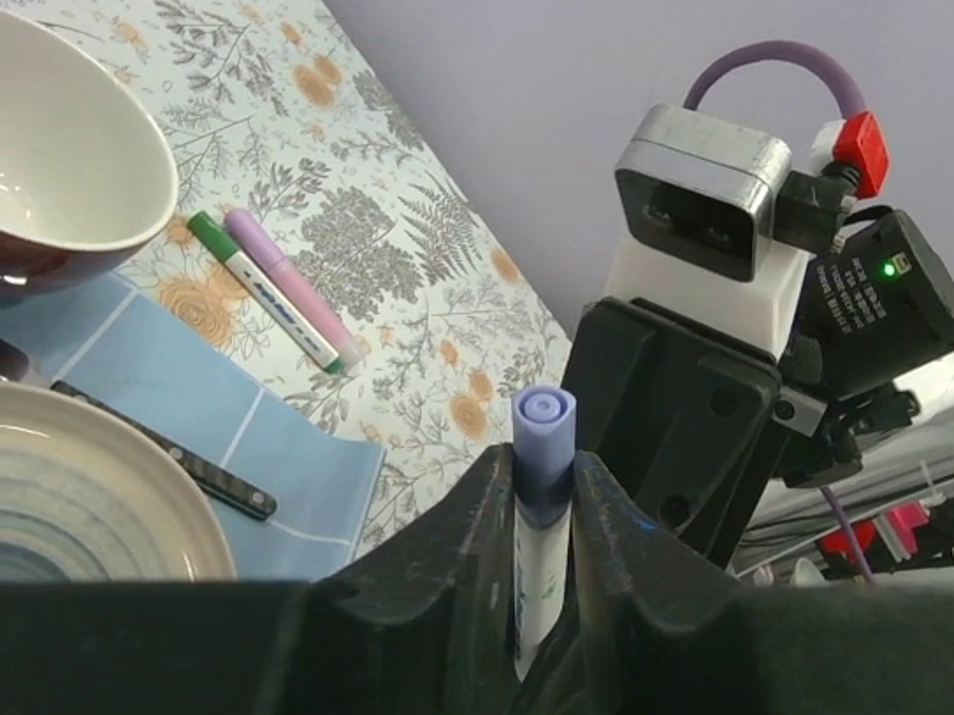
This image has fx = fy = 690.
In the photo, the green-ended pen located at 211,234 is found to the left of the gripper.
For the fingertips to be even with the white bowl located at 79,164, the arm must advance 19 centimetres.
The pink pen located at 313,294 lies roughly 33 centimetres from the fingertips.
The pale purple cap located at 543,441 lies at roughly 13 centimetres from the camera.
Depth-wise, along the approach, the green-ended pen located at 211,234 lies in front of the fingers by 24 centimetres.
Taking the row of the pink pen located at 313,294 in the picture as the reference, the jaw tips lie below it.
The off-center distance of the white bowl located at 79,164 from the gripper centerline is 21 centimetres to the left.
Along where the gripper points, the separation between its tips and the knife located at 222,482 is 10 centimetres.
